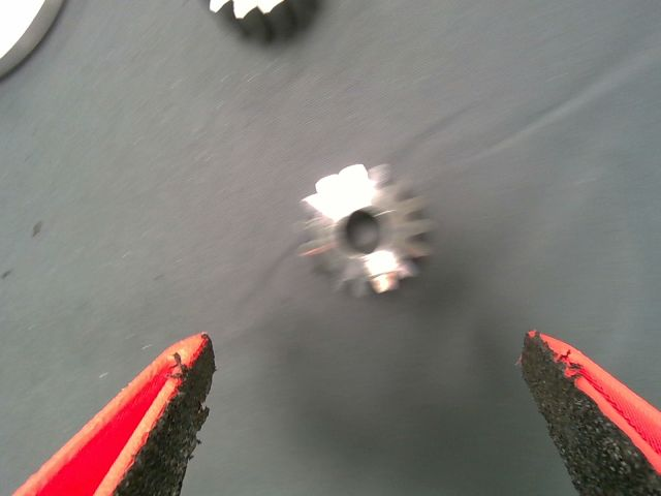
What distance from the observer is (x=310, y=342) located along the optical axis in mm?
160

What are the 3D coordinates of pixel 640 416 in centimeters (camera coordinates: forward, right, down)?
(6.6, 5.1, 2.7)

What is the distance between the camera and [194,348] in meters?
0.086

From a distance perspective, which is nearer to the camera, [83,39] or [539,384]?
[539,384]

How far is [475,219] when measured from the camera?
0.150 metres

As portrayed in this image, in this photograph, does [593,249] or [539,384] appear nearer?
[539,384]

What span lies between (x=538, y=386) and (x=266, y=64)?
135mm

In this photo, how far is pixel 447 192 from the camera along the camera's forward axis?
14.9 cm

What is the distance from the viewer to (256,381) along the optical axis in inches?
6.42

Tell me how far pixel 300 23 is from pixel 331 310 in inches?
4.22

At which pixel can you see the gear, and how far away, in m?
[364,229], 0.152 m

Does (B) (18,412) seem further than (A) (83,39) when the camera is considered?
Yes

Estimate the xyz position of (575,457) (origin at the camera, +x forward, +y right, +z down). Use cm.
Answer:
(7.7, 4.7, 3.9)

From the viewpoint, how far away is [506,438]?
6.35 inches

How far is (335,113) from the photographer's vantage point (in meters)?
0.147

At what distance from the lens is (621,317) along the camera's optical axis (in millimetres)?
153

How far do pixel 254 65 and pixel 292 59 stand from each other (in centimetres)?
1.4

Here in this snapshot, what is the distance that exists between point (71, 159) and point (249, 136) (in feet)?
0.231
